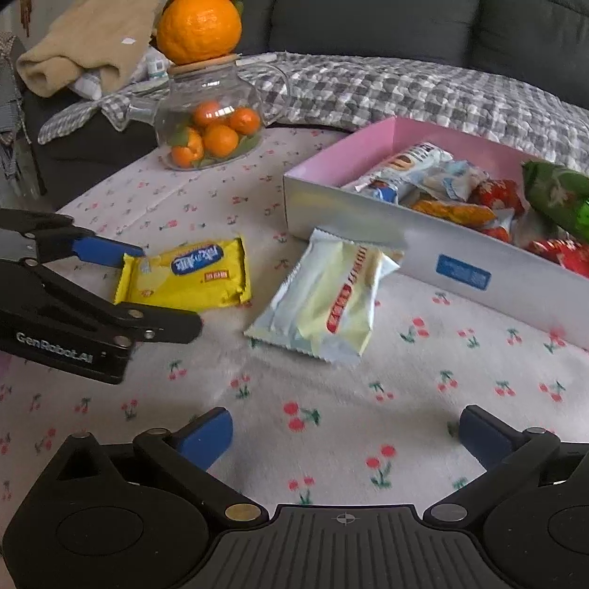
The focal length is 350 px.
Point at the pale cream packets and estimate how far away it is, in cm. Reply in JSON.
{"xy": [328, 301], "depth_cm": 18.2}
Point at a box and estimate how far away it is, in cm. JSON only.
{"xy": [511, 282], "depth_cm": 17.9}
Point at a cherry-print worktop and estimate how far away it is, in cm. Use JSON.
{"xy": [346, 400], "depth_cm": 15.6}
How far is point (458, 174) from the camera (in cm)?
26.6
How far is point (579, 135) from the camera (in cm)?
29.9
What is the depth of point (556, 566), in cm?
3.8
